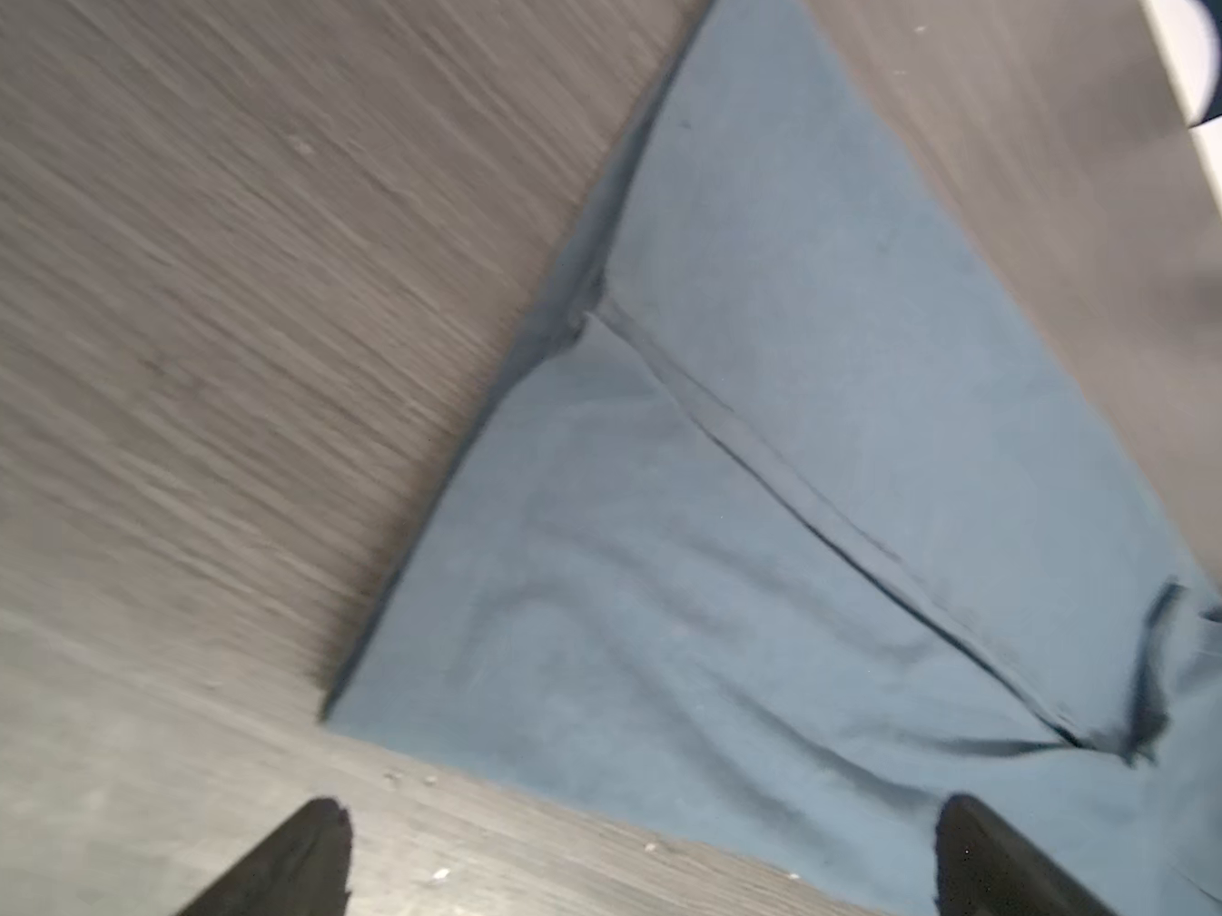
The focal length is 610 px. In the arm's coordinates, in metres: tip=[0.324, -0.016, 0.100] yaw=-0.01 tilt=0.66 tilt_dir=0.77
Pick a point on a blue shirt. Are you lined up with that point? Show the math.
Blue shirt: pixel (780, 533)
Going straight down, the gripper lands at: (477, 680)
Gap right in the image ≈ 0.110 m
Gap up in the image ≈ 0.033 m
Image right, in the arm's axes = (cos(yaw), sin(yaw)) = (cos(-0.01), sin(-0.01)) = (1.000, -0.010)
Image up, in the arm's axes = (-sin(yaw), cos(yaw)) = (0.010, 1.000)
Move = gap right × image right + gap up × image up = 0.110 × (1.000, -0.010) + 0.033 × (0.010, 1.000) = (0.110, 0.032) m
Target = tip + move = (0.324, -0.016) + (0.110, 0.032) = (0.434, 0.016) m
Distance to move = √(0.110² + 0.032²) = 0.115 m
Lined up (within 0.02 m)? 0.115 ≥ 0.02, so no
